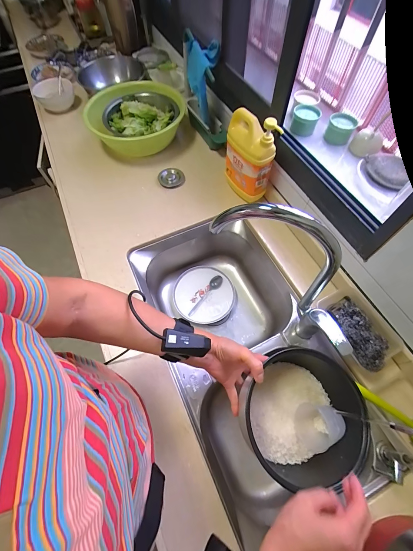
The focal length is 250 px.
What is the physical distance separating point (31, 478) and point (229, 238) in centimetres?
71.5

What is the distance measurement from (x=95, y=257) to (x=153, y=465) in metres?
0.511

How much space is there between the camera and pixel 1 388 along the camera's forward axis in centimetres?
17.3

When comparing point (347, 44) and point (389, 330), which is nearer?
point (389, 330)

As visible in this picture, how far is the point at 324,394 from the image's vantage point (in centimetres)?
50.7

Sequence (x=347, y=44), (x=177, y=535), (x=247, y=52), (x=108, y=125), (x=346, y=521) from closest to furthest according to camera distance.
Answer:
(x=346, y=521)
(x=177, y=535)
(x=347, y=44)
(x=247, y=52)
(x=108, y=125)

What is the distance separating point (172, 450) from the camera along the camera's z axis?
0.494 m

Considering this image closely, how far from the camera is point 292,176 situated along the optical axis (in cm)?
69.2

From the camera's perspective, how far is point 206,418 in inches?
23.83

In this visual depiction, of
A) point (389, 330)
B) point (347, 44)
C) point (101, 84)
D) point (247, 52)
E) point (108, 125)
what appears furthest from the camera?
point (101, 84)

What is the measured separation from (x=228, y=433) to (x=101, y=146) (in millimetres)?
993

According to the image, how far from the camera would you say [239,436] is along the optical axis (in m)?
0.650

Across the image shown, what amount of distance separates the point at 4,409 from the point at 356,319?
1.868 feet

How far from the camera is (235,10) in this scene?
0.674 metres

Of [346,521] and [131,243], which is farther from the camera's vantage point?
[131,243]

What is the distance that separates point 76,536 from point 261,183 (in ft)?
2.449

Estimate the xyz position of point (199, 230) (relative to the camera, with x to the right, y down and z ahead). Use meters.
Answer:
(-0.022, -0.139, 0.786)

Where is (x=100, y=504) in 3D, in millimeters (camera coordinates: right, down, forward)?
(-90, 194, 215)

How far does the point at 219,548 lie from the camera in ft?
0.990

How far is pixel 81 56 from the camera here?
1.123 metres

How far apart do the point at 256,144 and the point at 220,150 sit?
1.013ft

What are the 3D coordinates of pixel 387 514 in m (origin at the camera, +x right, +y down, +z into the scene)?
(0.315, 0.416, 0.440)
